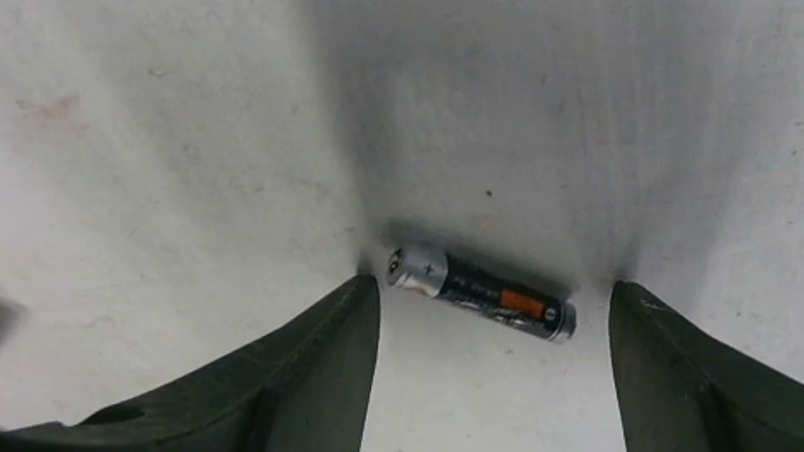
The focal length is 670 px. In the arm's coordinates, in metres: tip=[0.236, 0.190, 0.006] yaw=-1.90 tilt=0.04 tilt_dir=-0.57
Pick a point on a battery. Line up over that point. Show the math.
Battery: at (423, 268)
Where the gripper would land: (490, 295)
Offset right in the picture ≈ -0.014 m
Offset up in the picture ≈ 0.015 m
Picture right, in the arm's axes = (cos(yaw), sin(yaw)) = (cos(-1.90), sin(-1.90)) = (-0.323, -0.946)
Picture up, in the arm's axes = (-sin(yaw), cos(yaw)) = (0.946, -0.323)
Move = offset right × picture right + offset up × picture up = -0.014 × (-0.323, -0.946) + 0.015 × (0.946, -0.323) = (0.019, 0.008) m
Goal = tip + move = (0.236, 0.190) + (0.019, 0.008) = (0.255, 0.198) m
Length of the move = √(0.019² + 0.008²) = 0.021 m
Lined up to begin with (within 0.02 m)? 0.021 ≥ 0.02, so no
